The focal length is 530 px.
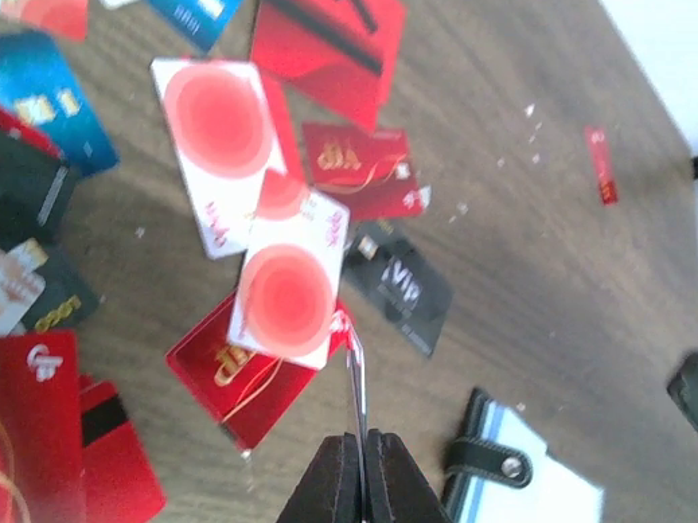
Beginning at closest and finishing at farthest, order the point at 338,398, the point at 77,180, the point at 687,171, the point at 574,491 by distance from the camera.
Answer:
the point at 77,180, the point at 338,398, the point at 574,491, the point at 687,171

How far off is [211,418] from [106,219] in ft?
0.287

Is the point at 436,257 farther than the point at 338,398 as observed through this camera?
Yes

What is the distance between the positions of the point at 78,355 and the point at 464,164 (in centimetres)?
27.9

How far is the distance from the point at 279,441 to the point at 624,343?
424 mm

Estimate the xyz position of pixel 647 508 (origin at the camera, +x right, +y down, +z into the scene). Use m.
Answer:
(0.289, 0.240, 0.493)

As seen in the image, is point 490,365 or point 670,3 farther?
point 670,3

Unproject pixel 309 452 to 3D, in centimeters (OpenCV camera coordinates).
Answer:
(-1.8, 8.8, 24.1)

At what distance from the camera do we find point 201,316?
0.216 metres

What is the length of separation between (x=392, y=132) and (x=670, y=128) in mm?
673

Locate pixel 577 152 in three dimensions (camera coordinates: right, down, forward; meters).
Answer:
(0.228, -0.109, 0.522)

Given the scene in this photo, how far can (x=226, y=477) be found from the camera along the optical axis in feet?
0.694

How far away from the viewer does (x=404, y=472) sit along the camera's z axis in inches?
2.93

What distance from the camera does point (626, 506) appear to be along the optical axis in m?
0.462

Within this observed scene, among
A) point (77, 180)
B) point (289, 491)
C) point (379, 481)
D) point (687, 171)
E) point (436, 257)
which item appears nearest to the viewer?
point (379, 481)

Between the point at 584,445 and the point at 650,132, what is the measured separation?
1.603 ft

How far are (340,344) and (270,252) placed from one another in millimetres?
60

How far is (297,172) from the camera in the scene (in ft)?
0.869

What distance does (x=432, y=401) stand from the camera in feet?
1.004

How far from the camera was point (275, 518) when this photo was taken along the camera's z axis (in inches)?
8.79

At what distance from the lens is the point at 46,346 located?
0.168m

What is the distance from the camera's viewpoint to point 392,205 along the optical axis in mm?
311

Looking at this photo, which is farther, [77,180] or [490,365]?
[490,365]
